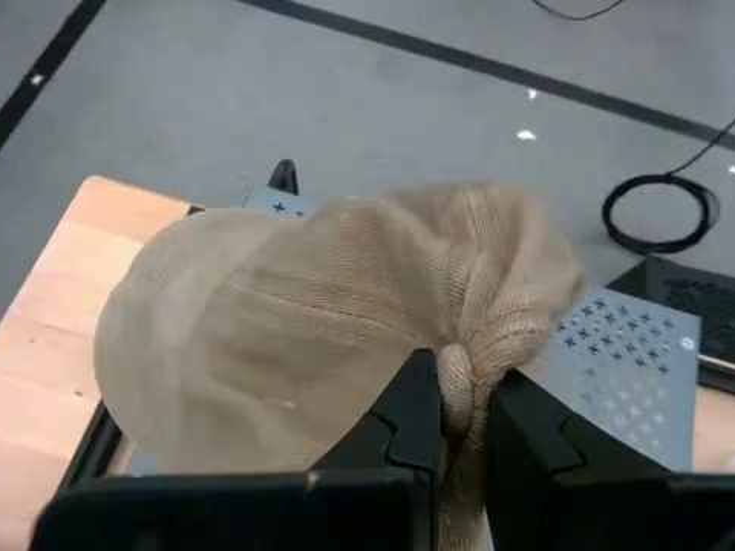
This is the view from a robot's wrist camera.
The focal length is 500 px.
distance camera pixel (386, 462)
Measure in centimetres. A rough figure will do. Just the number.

6

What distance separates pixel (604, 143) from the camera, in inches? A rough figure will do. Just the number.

62

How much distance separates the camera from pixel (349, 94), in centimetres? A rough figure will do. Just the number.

158

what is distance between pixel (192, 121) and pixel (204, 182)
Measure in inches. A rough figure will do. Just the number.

8

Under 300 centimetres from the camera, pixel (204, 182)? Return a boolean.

true

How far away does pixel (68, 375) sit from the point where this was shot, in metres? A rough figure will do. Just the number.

0.41

